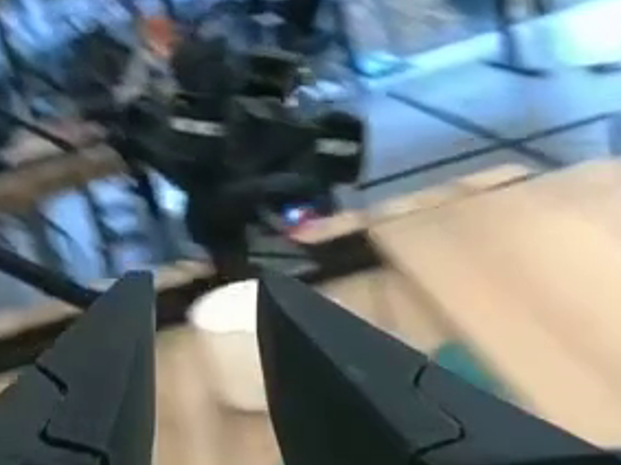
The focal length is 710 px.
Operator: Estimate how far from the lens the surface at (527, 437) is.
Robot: 6.9 centimetres
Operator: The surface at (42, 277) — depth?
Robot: 76.4 centimetres
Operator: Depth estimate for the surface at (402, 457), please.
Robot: 6.9 centimetres
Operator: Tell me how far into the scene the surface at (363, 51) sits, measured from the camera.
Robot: 487.2 centimetres
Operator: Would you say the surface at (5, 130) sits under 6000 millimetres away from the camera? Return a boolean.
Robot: True
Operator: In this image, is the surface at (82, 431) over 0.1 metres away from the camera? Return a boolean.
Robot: False
